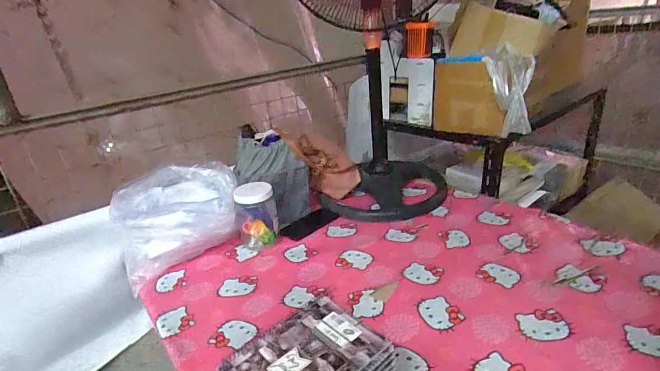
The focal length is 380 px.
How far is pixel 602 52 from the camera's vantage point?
4.642 ft

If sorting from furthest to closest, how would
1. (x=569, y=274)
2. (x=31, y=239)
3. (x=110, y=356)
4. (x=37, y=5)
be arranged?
1. (x=37, y=5)
2. (x=110, y=356)
3. (x=31, y=239)
4. (x=569, y=274)

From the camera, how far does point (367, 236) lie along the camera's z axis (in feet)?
3.204

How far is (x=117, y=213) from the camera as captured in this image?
854 mm

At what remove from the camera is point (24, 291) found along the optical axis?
0.852 m

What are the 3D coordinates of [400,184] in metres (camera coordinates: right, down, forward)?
(0.227, -0.003, 1.216)

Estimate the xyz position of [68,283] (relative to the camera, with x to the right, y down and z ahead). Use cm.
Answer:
(-61.8, 23.1, 89.5)

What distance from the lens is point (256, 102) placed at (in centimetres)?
121.1

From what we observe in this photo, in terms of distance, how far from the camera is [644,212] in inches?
59.14

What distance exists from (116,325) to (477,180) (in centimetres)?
118.4

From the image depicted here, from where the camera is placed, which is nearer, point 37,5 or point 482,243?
point 482,243

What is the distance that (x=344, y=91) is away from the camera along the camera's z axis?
1340mm

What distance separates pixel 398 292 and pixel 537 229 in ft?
1.339

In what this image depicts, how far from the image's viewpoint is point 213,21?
4.293ft

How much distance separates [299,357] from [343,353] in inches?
2.38

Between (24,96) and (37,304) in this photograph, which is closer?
(37,304)

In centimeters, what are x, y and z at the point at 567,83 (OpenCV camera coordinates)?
(91.1, -39.2, 145.4)

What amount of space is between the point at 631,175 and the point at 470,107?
0.821m

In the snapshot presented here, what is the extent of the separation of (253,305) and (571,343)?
57.6 cm

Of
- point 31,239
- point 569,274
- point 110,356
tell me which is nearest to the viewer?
point 569,274

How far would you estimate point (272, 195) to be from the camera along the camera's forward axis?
0.930 m

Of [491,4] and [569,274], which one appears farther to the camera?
[491,4]

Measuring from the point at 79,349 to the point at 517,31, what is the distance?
141.9 cm
